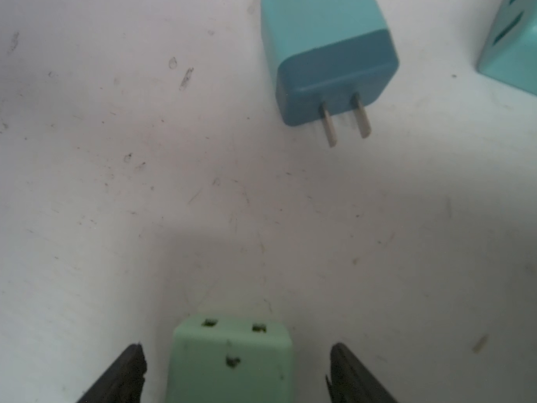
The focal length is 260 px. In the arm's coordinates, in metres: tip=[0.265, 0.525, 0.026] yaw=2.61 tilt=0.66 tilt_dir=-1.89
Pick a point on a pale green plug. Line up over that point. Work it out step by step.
Pale green plug: pixel (230, 381)
Going straight down, the gripper lands at: (234, 356)
Offset right in the picture: about 0.001 m
Offset up in the picture: about -0.005 m
Picture right, in the arm's axes = (cos(yaw), sin(yaw)) = (cos(2.61), sin(2.61)) = (-0.862, 0.507)
Picture up, in the arm's axes = (-sin(yaw), cos(yaw)) = (-0.507, -0.862)
Move = offset right * picture right + offset up * picture up = 0.001 * (-0.862, 0.507) + (-0.005) * (-0.507, -0.862) = (0.002, 0.005) m
Target = tip + move = (0.265, 0.525) + (0.002, 0.005) = (0.267, 0.530) m
Length of the move = sqrt(0.002^2 + 0.005^2) = 0.005 m
Lined up before the move (within 0.02 m)? 0.005 < 0.02, so yes
